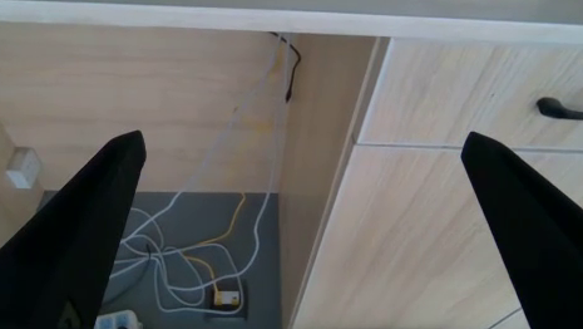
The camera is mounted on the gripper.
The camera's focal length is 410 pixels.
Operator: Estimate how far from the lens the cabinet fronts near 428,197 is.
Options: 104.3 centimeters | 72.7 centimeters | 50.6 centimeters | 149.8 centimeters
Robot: 50.6 centimeters
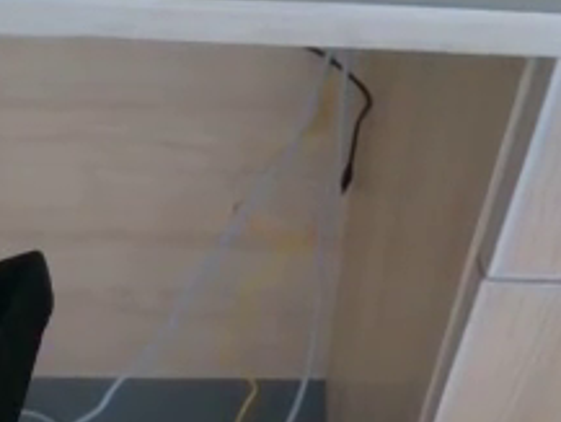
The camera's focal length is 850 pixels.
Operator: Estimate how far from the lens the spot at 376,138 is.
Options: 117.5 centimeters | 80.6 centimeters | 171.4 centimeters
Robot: 80.6 centimeters
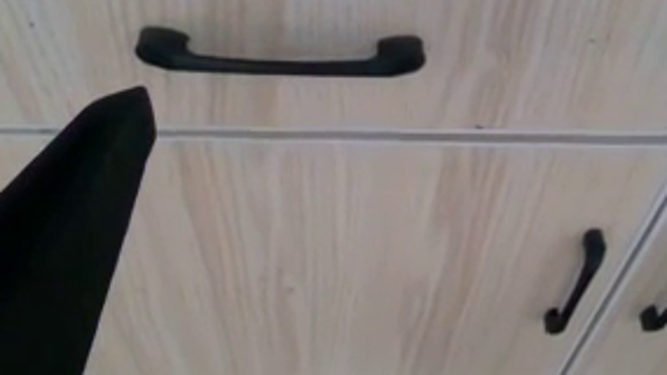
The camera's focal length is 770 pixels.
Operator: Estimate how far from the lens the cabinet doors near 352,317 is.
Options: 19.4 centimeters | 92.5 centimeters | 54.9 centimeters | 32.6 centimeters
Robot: 54.9 centimeters
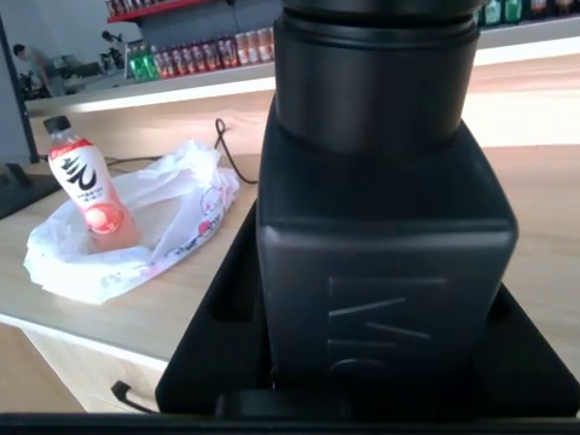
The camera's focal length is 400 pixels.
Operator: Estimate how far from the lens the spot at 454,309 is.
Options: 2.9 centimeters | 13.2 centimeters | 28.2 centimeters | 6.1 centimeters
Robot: 6.1 centimeters
